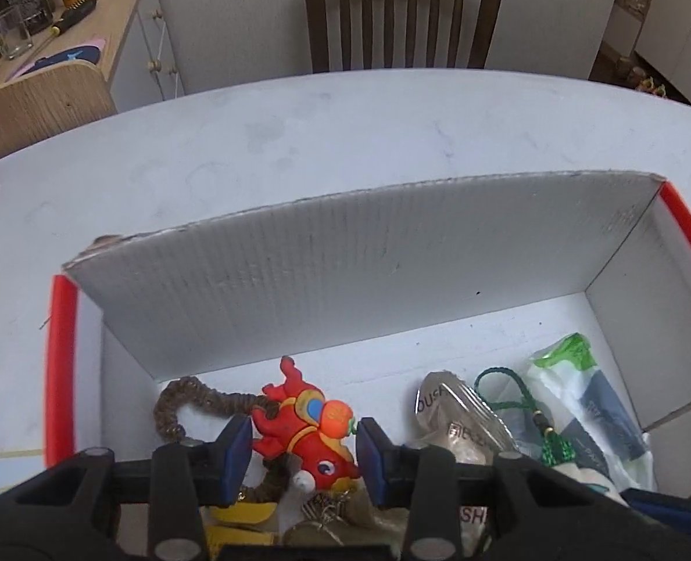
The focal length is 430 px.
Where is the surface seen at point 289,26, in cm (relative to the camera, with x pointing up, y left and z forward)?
(61.1, 11.8, 90.3)

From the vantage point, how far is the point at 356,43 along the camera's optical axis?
2.929 ft

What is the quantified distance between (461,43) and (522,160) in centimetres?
78.2

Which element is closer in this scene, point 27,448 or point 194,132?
point 27,448

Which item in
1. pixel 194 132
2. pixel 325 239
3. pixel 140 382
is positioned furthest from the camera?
pixel 194 132

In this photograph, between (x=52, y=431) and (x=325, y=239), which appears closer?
(x=52, y=431)

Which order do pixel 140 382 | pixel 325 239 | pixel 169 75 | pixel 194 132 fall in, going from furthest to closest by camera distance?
pixel 169 75 > pixel 194 132 > pixel 140 382 > pixel 325 239

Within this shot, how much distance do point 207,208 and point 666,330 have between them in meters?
0.297

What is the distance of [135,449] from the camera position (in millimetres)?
154

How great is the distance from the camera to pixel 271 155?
1.047ft

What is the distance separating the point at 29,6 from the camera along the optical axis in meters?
0.445

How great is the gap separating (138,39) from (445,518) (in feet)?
2.240

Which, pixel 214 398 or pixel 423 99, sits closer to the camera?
pixel 214 398

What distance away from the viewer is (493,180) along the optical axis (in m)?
0.159

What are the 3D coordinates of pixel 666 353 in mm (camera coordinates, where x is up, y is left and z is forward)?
(-34, -176, 185)

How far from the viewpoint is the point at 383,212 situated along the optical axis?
16.0cm

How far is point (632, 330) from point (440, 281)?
12.7 centimetres

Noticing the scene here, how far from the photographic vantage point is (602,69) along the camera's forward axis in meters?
2.052

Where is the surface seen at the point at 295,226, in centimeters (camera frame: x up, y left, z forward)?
(2.0, 1.8, 15.4)

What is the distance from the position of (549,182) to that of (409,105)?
23.1cm

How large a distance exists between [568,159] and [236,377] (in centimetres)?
32.5

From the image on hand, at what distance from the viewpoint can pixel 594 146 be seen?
35.5 cm

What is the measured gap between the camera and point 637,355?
21.0 centimetres
